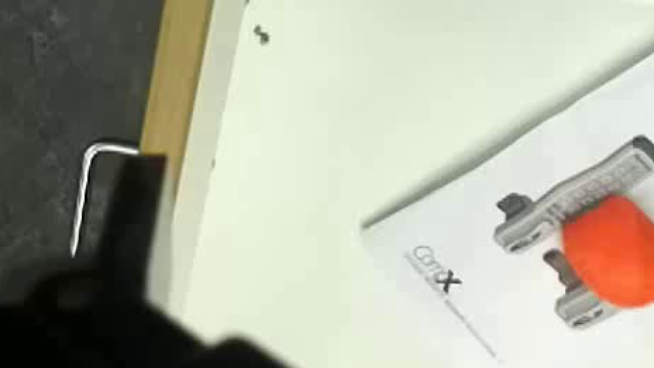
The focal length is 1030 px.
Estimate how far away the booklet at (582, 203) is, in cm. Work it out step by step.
Actual size ≈ 11.1 cm
Opposite edges: (535, 126), (649, 313)
Size in the image = √((649 − 535)² + (313 − 126)²) = 219 px
Distance from the camera = focal length × actual size ÷ size in the image = 1030 × 11.1 ÷ 219 = 52.2 cm
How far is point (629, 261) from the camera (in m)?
0.523
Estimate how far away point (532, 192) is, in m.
0.544
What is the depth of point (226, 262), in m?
0.576
